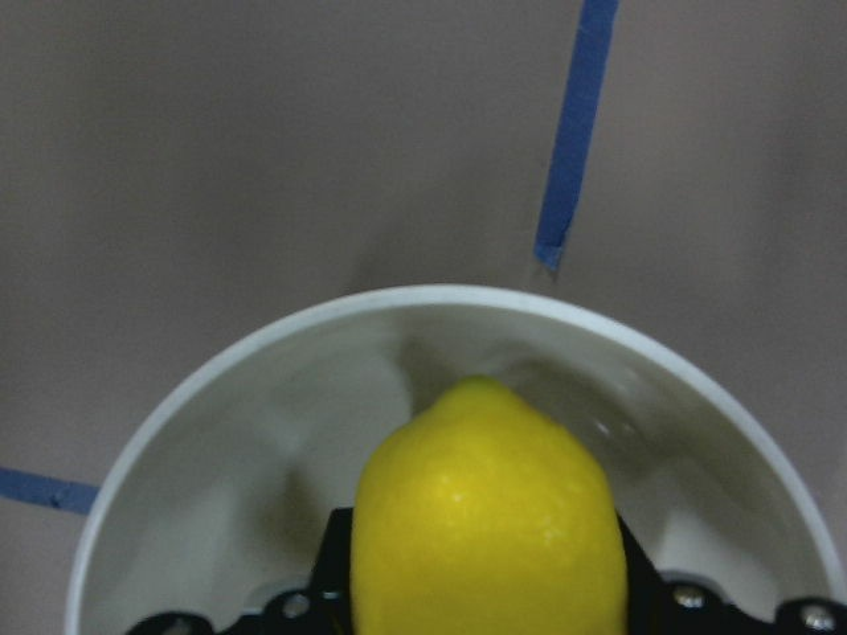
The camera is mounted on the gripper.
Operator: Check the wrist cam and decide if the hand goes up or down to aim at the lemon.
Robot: Up
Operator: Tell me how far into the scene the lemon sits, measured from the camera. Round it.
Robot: 0.13 m
